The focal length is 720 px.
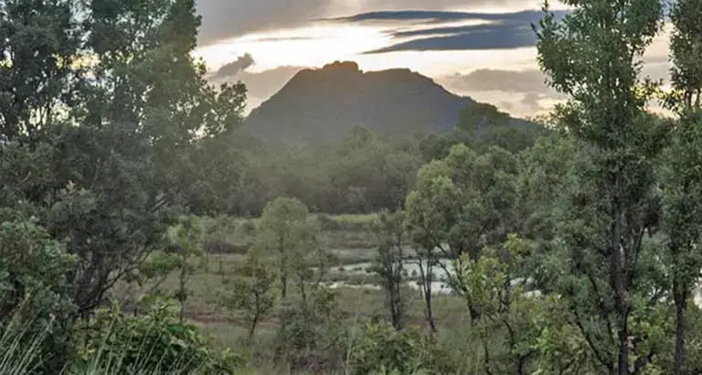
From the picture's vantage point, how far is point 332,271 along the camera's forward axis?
4366 centimetres

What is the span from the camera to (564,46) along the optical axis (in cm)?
1017

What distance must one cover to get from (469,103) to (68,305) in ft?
176

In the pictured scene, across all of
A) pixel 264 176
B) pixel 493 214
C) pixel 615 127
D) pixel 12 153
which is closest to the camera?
pixel 615 127

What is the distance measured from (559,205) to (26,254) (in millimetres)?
7251

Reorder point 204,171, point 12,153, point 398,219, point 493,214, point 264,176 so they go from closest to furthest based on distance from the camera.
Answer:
point 12,153 < point 204,171 < point 493,214 < point 398,219 < point 264,176

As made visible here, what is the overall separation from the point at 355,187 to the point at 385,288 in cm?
3964

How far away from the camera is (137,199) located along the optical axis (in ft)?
50.2

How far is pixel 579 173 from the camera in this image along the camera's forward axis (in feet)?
33.5

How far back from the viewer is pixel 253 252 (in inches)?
1278

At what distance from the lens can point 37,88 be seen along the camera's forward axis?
14898 mm

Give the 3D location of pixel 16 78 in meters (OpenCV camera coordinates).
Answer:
(-6.67, -2.18, 14.37)

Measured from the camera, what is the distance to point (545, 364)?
513 inches

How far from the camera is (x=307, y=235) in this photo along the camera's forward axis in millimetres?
32188

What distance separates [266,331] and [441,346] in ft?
43.3

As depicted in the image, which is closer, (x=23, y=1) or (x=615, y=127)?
(x=615, y=127)

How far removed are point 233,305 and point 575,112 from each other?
64.6ft

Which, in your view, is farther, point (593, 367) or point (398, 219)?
point (398, 219)

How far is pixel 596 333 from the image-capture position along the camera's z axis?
38.1ft

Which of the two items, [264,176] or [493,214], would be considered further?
[264,176]

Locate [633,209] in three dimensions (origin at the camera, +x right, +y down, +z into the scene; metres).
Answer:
(4.07, 0.32, 10.34)

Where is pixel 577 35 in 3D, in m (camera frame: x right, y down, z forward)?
(3.24, -2.18, 10.30)

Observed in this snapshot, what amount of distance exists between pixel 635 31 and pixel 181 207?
10.5m
